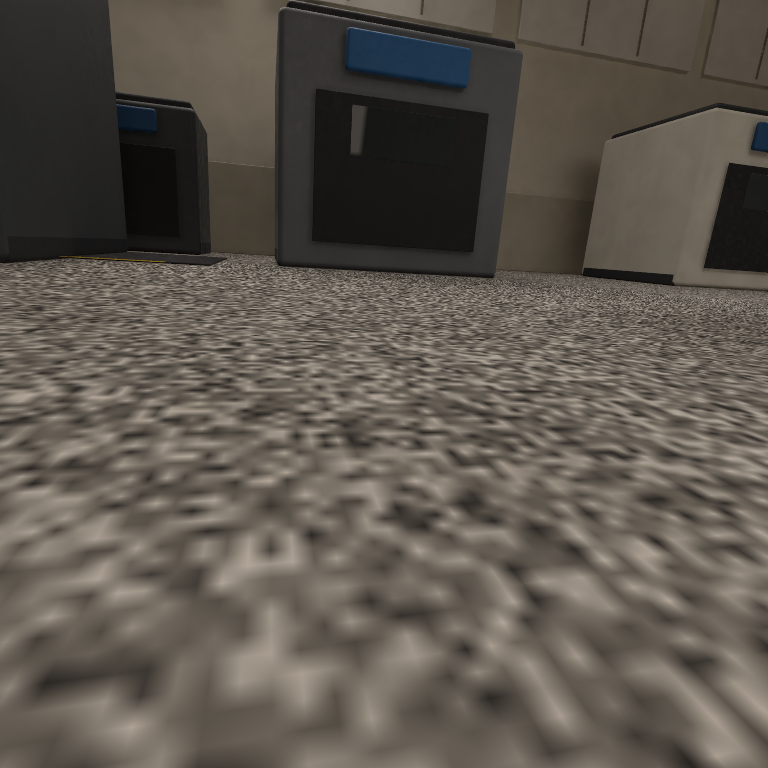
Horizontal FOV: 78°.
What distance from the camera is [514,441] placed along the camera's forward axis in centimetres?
38.3

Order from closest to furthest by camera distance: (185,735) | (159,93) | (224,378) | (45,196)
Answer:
(185,735)
(224,378)
(45,196)
(159,93)

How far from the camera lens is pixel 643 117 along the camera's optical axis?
5.82 meters

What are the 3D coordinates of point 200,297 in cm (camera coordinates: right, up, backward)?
(-45.3, 21.3, -116.8)

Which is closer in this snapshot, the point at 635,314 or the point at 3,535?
the point at 3,535

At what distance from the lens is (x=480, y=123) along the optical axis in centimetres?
296.9

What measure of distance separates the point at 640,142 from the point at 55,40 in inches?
188.87

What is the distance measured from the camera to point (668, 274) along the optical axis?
432.7 cm

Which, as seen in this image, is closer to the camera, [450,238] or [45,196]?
[45,196]

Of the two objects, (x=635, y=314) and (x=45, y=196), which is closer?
(x=635, y=314)

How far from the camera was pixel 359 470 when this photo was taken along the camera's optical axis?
0.32 m

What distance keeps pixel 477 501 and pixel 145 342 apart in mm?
538

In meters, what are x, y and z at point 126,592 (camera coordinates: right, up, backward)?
(-0.106, -0.086, -0.194)

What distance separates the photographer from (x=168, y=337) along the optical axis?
2.248 feet

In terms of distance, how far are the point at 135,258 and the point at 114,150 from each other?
3.297 ft

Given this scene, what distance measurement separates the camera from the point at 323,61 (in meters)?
2.70

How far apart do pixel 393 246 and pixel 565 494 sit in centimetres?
292.4

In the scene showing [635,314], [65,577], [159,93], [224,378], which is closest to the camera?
[65,577]

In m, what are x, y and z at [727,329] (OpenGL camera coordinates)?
(0.906, 0.144, -1.248)

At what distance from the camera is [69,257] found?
7.650ft

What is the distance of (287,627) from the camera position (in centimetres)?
18.2

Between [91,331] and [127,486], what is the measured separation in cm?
51.7

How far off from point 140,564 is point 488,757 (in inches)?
6.28
